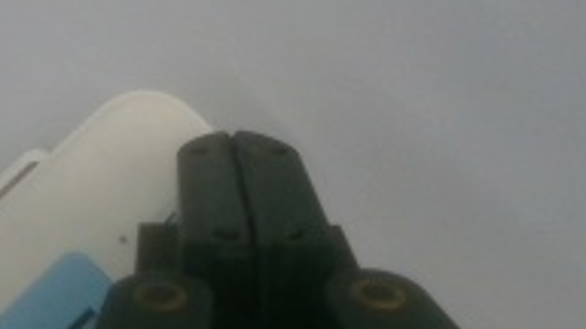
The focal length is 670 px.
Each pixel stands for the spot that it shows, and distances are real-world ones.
The vector from the point at column 398, row 229 to the point at column 502, row 242 has a length of 2.3 centimetres.
Of the point at column 65, row 297 and the point at column 398, row 229, the one with the larger depth is the point at column 398, row 229.
Between the point at column 129, row 205 and the point at column 502, row 242, the one that comes first in depth is the point at column 129, row 205.
